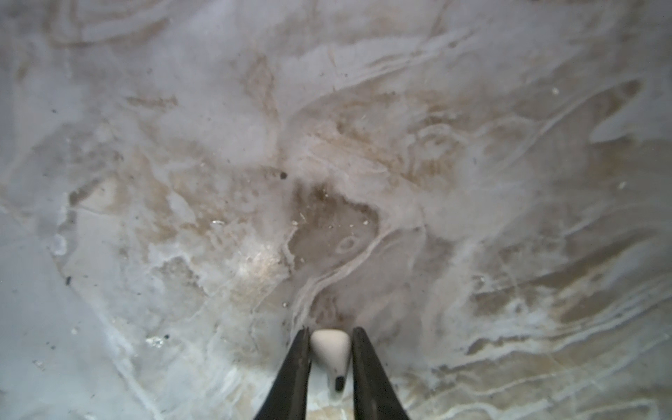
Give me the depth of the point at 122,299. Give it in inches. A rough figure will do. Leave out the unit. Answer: 4
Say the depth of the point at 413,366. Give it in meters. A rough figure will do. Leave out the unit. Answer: 0.10
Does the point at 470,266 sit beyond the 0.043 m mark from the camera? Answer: yes
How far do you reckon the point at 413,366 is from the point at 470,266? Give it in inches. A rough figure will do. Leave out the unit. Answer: 2
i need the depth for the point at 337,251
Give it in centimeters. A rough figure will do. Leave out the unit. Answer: 9
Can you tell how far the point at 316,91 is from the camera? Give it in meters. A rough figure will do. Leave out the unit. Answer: 0.08
